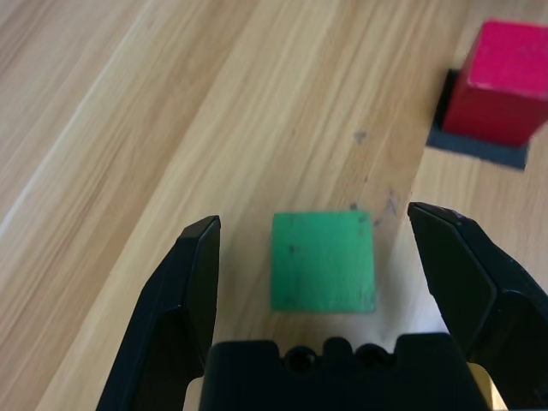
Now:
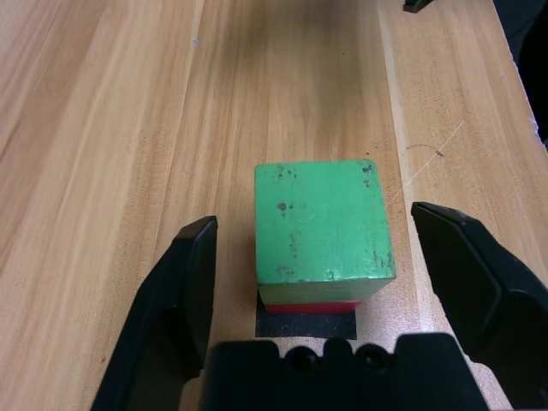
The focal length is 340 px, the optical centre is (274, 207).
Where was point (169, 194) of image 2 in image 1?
[370, 25]
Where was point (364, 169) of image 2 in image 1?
moved
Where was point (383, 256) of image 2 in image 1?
moved
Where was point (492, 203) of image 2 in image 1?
out of view
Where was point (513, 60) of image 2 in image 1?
out of view
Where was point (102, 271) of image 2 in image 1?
[302, 71]
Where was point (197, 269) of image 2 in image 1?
on the gripper
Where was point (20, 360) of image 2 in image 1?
[233, 117]
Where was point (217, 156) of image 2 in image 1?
[420, 0]
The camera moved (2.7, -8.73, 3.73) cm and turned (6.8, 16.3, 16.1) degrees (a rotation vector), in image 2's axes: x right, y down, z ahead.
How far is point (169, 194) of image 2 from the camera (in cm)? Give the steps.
Same point in image 1: (370, 25)
Lens distortion: small
Without the rotation = (370, 25) rotated by (-6.8, -16.3, -16.1) degrees = (225, 72)
Shift in y = 72 − 194 = -122 px
Pixels from centre = 72 − 207 = -135 px
Depth = (focal length × move down − pixels from centre × move ahead) ÷ shift = (340 × (-8.73) − (-135) × 3.73) ÷ (-122) = (-2968.2 − (-503.55)) ÷ (-122) = -2464.65 ÷ (-122) = 20.2 cm
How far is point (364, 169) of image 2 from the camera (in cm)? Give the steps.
Same point in image 1: it moved, so can't triangulate
Estimated depth ≈ 11.3 cm
